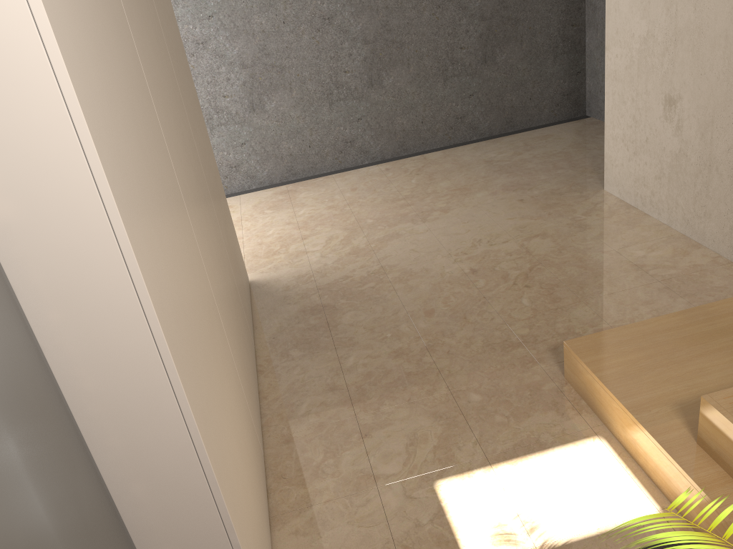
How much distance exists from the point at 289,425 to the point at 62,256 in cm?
159

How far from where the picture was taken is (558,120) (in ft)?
18.9

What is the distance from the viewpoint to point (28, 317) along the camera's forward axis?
3.87 feet

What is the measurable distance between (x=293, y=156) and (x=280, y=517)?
148 inches

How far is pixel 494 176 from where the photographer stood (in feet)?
15.6

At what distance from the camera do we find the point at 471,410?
8.13ft

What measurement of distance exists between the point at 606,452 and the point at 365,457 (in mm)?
846

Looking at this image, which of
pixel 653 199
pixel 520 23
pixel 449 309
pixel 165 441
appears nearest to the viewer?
pixel 165 441

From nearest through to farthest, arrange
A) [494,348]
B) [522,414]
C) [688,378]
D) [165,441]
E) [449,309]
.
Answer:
1. [165,441]
2. [688,378]
3. [522,414]
4. [494,348]
5. [449,309]

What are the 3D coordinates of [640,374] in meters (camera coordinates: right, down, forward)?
(0.96, 0.35, 2.23)

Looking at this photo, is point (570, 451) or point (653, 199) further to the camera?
point (653, 199)

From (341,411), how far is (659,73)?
2.43m

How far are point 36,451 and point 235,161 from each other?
14.9ft

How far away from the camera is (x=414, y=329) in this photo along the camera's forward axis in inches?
121

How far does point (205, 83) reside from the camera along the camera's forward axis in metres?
5.02

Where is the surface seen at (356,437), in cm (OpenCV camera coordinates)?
(-4, 63, 245)

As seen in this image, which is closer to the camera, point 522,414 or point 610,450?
point 610,450

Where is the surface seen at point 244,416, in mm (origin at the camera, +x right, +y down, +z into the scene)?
(-412, 480, 2145)

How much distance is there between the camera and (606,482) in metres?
2.06

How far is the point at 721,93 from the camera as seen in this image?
9.65 feet

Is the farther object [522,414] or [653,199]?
[653,199]

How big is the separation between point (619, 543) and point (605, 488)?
211 millimetres

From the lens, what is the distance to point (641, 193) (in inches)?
149
